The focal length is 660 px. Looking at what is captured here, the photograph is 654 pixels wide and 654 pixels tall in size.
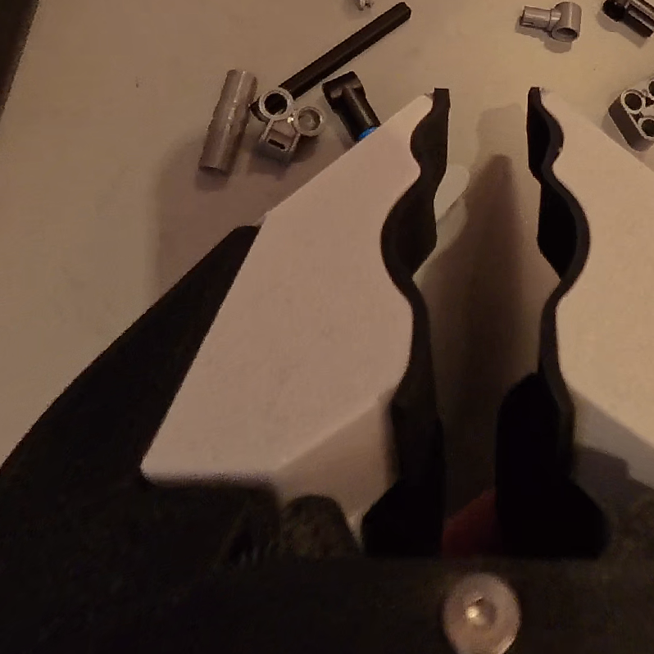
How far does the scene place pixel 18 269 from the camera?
0.157 m

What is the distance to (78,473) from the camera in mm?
75

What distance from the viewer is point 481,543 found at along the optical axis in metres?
0.149

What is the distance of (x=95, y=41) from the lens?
16.0 centimetres

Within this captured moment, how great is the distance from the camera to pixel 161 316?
0.290ft
